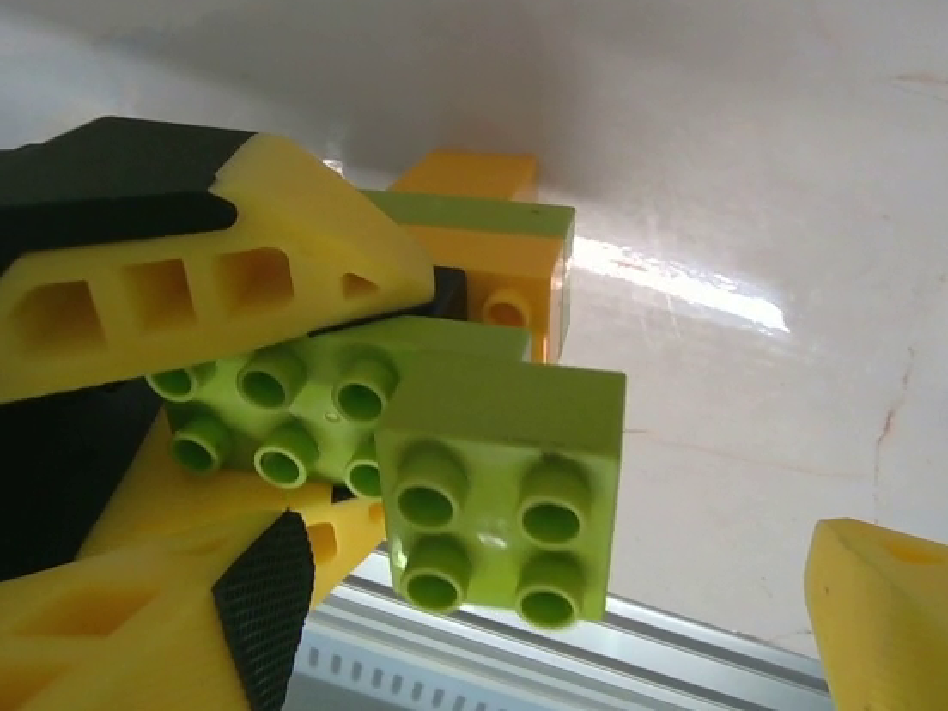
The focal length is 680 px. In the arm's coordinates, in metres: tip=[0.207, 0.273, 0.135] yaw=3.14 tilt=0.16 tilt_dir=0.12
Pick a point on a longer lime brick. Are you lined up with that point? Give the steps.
Longer lime brick: pixel (275, 394)
Spot straight below the gripper: (556, 545)
Error right in the image ≈ -0.047 m
Error up in the image ≈ 0.012 m
Image right, in the arm's axes = (cos(yaw), sin(yaw)) = (cos(3.14), sin(3.14)) = (-1.000, 0.002)
Image up, in the arm's axes = (-sin(yaw), cos(yaw)) = (-0.002, -1.000)
Move = error right * image right + error up * image up = -0.047 * (-1.000, 0.002) + 0.012 * (-0.002, -1.000) = (0.047, -0.012) m
Goal = tip + move = (0.207, 0.273) + (0.047, -0.012) = (0.254, 0.261) m
Distance to move = sqrt(0.047^2 + (-0.012)^2) = 0.049 m
Lined up (within 0.02 m)? 0.049 >= 0.02, so no
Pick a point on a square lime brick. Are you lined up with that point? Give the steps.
Square lime brick: pixel (502, 486)
Spot straight below the gripper: (556, 545)
Error right in the image ≈ -0.007 m
Error up in the image ≈ 0.011 m
Image right, in the arm's axes = (cos(yaw), sin(yaw)) = (cos(3.14), sin(3.14)) = (-1.000, 0.002)
Image up, in the arm's axes = (-sin(yaw), cos(yaw)) = (-0.002, -1.000)
Move = error right * image right + error up * image up = -0.007 * (-1.000, 0.002) + 0.011 * (-0.002, -1.000) = (0.007, -0.011) m
Goal = tip + move = (0.207, 0.273) + (0.007, -0.011) = (0.214, 0.262) m
Distance to move = sqrt(0.007^2 + (-0.011)^2) = 0.013 m
Lined up (within 0.02 m)? 0.013 < 0.02, so yes
